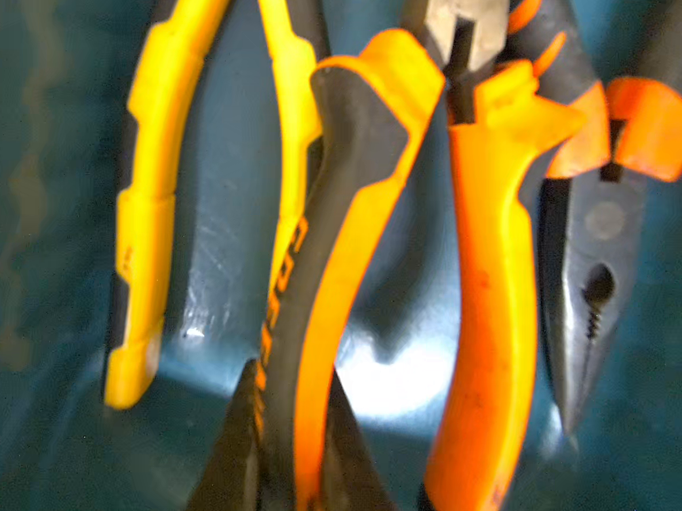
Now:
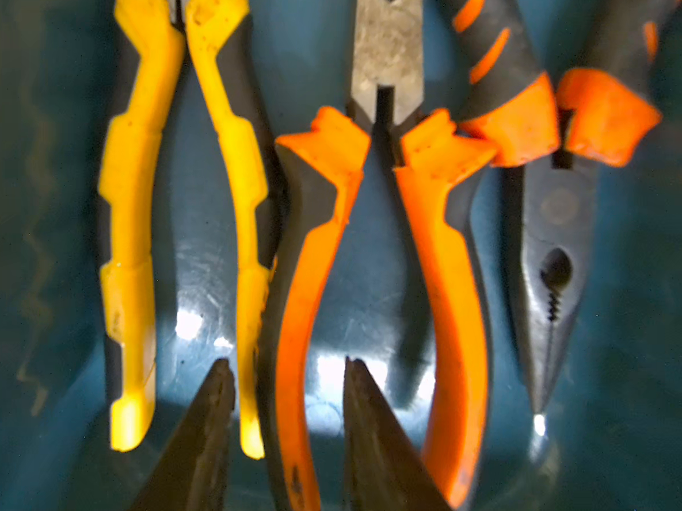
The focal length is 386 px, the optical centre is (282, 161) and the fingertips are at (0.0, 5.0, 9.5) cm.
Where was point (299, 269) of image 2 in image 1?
[342, 238]
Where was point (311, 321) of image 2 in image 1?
[348, 308]
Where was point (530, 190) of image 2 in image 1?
[576, 203]
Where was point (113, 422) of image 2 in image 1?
[110, 374]
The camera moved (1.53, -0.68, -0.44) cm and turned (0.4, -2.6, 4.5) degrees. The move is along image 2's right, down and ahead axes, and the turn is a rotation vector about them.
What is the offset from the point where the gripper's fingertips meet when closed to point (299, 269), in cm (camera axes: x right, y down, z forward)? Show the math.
Same point in image 1: (342, 238)
Lens distortion: small
Corrected for the turn = (342, 238) rotated by (-0.4, 2.6, -4.5) degrees = (366, 236)
Disparity in x = 366 − 299 = 67 px
Pixels from centre = 366 − 282 = 84 px
Depth = (focal length × move right − pixels from centre × move ahead) / disparity = (386 × 1.53 − 84 × (-0.44)) / 67 = (590.58 − (-36.96)) / 67 = 627.54 / 67 = 9.4 cm
Right of the camera ≈ 0.4 cm
Down from the camera ≈ 2.4 cm
From the fingertips = (right, down, depth) − fingertips = (0.4, 2.4, 9.4) − (0.0, 5.0, 9.5) = (0.4, -2.6, -0.1) cm
Between the fingers? no
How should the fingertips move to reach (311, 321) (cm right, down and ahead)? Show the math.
Same point in image 1: (348, 308)
Lens distortion: small
Corrected for the turn = (348, 308) rotated by (-0.4, 2.6, -4.5) degrees = (378, 306)
Disparity in x = 378 − 311 = 67 px
Pixels from centre = 378 − 282 = 96 px
Depth = (focal length × move right − pixels from centre × move ahead) / disparity = (386 × 1.53 − 96 × (-0.44)) / 67 = (590.58 − (-42.24)) / 67 = 632.82 / 67 = 9.4 cm
Right of the camera ≈ 0.7 cm
Down from the camera ≈ 3.7 cm
From the fingertips = (right, down, depth) − fingertips = (0.7, 3.7, 9.4) − (0.0, 5.0, 9.5) = (0.7, -1.3, -0.1) cm
Between the fingers? maybe
